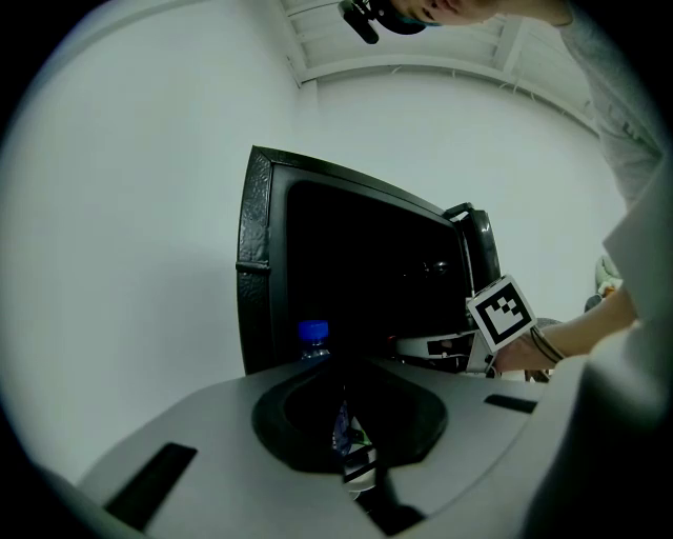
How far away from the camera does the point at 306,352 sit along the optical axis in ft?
0.574

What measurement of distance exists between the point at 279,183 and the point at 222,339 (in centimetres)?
39.1

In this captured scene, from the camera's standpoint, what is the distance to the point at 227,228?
14.74 inches

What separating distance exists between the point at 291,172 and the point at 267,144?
2.257 feet

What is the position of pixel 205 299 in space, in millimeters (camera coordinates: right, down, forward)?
(-303, 65, 295)

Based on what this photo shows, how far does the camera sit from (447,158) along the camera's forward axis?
0.679 metres

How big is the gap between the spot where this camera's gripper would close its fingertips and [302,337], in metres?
0.089

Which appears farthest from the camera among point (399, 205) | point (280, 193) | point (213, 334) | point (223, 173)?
point (223, 173)

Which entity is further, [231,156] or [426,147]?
[426,147]

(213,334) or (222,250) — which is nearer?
(213,334)

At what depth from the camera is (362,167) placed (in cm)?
76.2

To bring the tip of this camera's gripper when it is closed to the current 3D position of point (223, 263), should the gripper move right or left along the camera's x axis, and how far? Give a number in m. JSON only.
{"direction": "left", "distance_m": 0.307}

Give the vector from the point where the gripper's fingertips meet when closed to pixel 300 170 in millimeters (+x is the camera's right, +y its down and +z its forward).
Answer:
(-44, -144, 17)

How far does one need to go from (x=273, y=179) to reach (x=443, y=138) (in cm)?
114.9

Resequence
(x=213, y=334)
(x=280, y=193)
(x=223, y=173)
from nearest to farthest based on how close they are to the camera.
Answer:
(x=280, y=193) → (x=213, y=334) → (x=223, y=173)

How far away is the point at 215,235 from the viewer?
33.3 cm

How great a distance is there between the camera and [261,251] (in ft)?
0.336

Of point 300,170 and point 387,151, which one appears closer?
point 300,170

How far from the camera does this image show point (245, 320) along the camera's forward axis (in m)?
0.103

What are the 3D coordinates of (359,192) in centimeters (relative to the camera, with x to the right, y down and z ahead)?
(2.0, -8.3, 15.5)

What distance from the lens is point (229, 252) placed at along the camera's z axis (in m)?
0.379

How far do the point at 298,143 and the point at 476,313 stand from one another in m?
1.182

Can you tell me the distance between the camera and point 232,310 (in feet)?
1.202

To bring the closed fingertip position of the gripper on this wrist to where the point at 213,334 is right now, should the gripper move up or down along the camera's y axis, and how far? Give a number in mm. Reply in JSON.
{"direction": "down", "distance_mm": 93}

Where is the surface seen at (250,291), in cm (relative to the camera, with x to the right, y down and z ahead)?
(-5.8, 1.3, 9.6)

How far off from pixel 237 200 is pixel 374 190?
438mm

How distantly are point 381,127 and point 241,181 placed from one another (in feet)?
2.946
